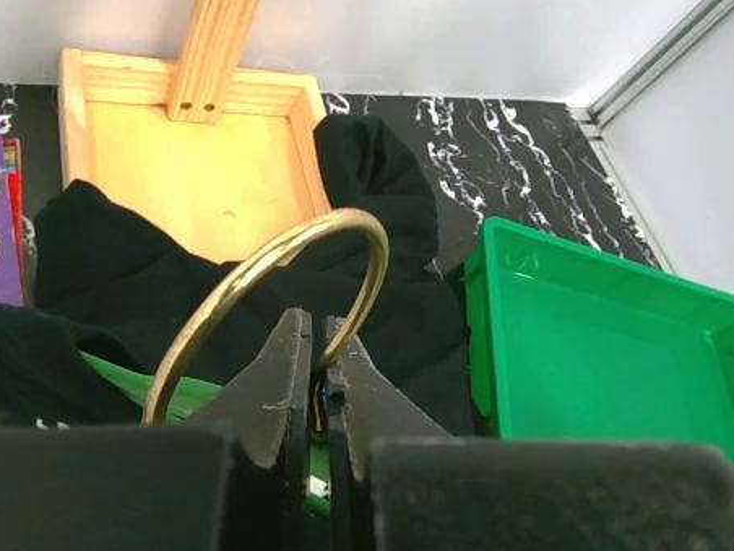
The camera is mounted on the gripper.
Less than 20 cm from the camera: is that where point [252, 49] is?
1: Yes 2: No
2: No
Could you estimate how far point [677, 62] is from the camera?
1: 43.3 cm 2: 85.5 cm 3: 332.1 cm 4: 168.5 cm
2: 85.5 cm
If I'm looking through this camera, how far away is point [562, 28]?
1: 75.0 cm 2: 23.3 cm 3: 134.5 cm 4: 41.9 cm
1: 75.0 cm
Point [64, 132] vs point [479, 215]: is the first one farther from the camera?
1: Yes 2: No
2: No
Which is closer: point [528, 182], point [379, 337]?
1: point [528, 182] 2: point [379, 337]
2: point [379, 337]
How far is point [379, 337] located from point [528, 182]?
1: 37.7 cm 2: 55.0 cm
1: 37.7 cm
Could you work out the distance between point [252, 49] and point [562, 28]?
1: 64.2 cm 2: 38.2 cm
2: 38.2 cm
